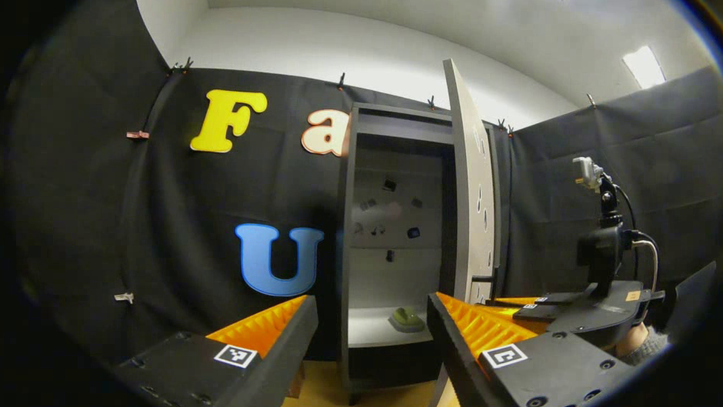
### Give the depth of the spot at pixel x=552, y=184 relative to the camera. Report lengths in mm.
~1118 mm.

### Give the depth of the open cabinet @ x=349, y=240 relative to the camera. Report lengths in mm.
~511 mm.

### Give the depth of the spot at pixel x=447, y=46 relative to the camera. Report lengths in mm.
~1691 mm.

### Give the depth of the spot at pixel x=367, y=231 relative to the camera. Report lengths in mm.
~838 mm.

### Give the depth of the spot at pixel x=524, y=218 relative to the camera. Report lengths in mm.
~1253 mm.

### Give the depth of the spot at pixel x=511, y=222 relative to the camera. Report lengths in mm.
~1322 mm.

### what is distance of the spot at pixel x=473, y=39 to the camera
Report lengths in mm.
~1665 mm.

